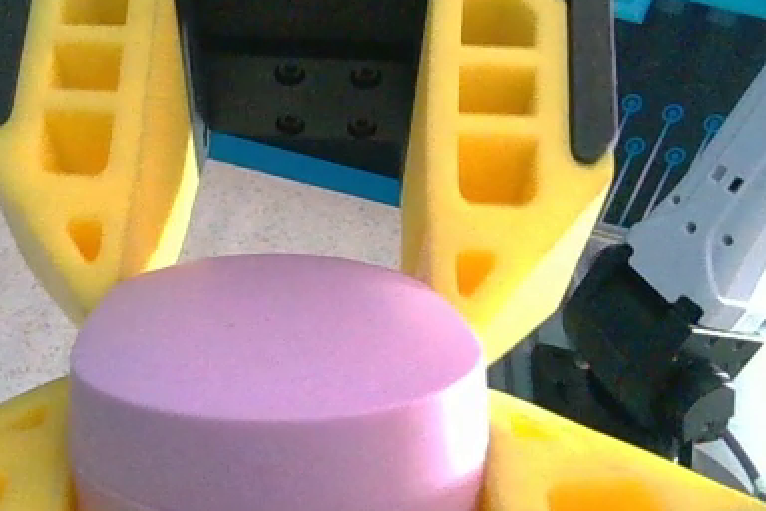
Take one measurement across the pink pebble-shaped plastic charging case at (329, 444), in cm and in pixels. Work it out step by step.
Actual size ≈ 3.5 cm
Edge pixels: (70, 444), (485, 444)
Size in pixels = 485 − 70 = 415 px
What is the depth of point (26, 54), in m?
0.115
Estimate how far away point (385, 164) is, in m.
0.770
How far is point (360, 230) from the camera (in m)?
0.670
